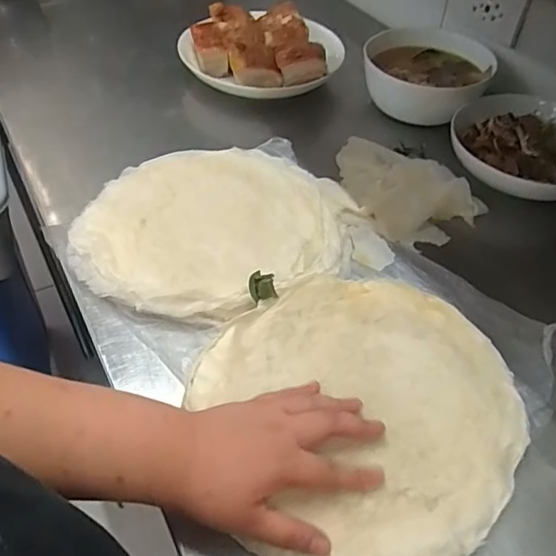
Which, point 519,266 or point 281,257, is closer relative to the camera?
point 281,257

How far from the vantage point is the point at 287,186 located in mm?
652

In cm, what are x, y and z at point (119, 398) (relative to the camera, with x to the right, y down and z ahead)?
(-10.7, 8.1, 36.4)

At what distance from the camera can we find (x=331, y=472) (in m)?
0.383

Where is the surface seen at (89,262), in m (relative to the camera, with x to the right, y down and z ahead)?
(-0.191, -0.016, 0.548)

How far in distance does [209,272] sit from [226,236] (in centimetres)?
6.0

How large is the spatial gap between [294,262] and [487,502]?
283 mm

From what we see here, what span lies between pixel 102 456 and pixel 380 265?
0.354 m

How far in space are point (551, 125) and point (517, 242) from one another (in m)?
0.167

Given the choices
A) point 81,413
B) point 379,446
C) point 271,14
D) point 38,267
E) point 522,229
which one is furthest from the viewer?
point 38,267

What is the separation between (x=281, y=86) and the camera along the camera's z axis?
77.2 centimetres

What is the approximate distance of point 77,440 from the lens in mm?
334

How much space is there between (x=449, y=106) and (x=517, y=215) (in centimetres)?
17.3

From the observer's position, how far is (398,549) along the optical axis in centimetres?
37.5

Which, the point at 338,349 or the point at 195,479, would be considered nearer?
the point at 195,479

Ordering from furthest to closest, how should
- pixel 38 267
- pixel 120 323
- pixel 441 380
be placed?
1. pixel 38 267
2. pixel 120 323
3. pixel 441 380

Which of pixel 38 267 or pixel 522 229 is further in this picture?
pixel 38 267

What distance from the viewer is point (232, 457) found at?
360mm

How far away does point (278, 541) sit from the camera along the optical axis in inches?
14.11

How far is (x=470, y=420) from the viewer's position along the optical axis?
0.439m

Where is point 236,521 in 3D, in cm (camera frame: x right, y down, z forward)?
(-2.7, 15.9, 35.5)

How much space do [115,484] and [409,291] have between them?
0.318 meters

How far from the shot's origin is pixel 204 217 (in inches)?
24.12
